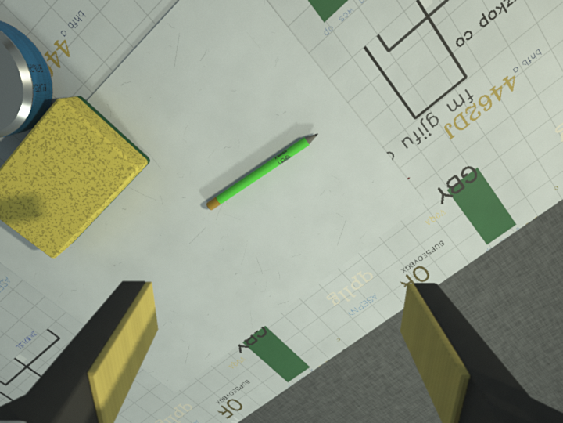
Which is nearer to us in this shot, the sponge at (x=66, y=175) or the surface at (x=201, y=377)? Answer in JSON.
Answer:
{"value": "sponge at (x=66, y=175)"}
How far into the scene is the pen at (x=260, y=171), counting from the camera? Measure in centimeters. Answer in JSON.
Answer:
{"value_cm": 31.3}
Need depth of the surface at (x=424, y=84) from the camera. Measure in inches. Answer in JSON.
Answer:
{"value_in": 11.9}
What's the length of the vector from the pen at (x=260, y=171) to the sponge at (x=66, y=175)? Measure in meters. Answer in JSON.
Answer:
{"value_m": 0.151}
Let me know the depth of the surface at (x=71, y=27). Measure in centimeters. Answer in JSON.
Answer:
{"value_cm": 27.9}
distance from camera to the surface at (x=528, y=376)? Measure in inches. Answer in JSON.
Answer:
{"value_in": 61.4}
